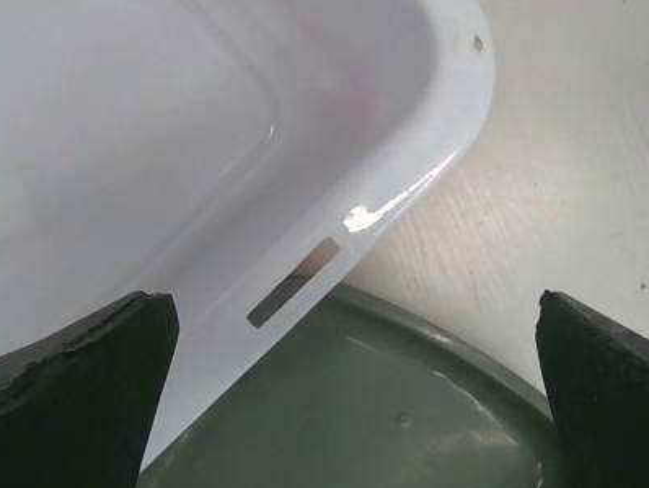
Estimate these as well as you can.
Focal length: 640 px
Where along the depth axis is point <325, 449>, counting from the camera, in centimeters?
It's about 39 centimeters away.

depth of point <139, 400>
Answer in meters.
It's about 0.13 meters away.

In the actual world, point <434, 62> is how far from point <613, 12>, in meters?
Close to 0.25 meters.

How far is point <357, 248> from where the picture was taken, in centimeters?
Around 21 centimeters.

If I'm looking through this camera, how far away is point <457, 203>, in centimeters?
It's roughly 39 centimeters from the lens.

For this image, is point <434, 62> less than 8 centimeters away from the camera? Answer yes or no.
no

